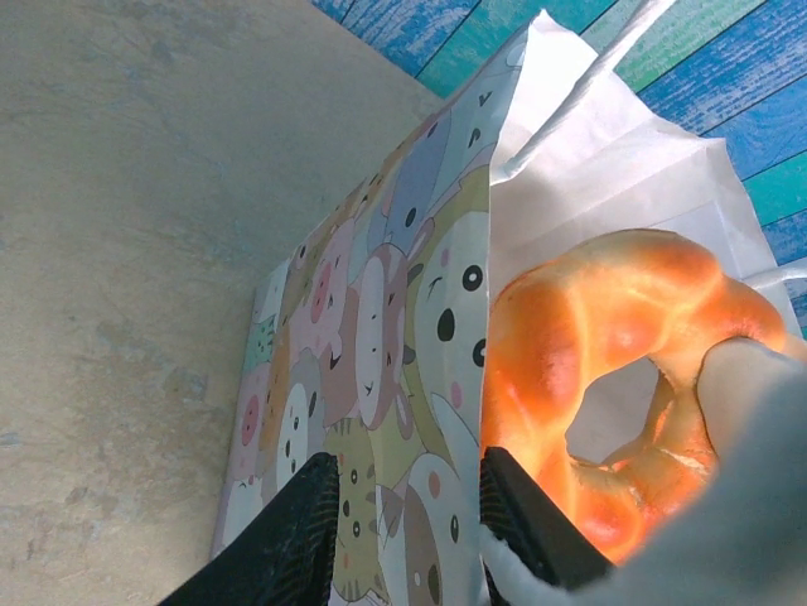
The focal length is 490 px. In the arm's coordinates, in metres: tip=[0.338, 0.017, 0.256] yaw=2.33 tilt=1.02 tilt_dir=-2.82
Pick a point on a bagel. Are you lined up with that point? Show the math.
Bagel: at (593, 355)
Where the gripper would land if lowered vertically: (175, 503)
Offset right in the picture ≈ 0.047 m
Offset up in the picture ≈ 0.029 m
Picture right, in the arm's axes = (cos(yaw), sin(yaw)) = (cos(2.33), sin(2.33)) = (-0.688, 0.725)
Picture up, in the arm's axes = (-sin(yaw), cos(yaw)) = (-0.725, -0.688)
Move = offset right × picture right + offset up × picture up = 0.047 × (-0.688, 0.725) + 0.029 × (-0.725, -0.688) = (-0.053, 0.014) m
New position = tip + move = (0.338, 0.017) + (-0.053, 0.014) = (0.285, 0.031) m
Distance to move = √((-0.053)² + 0.014²) = 0.055 m
Lined up (within 0.02 m)? 0.055 ≥ 0.02, so no
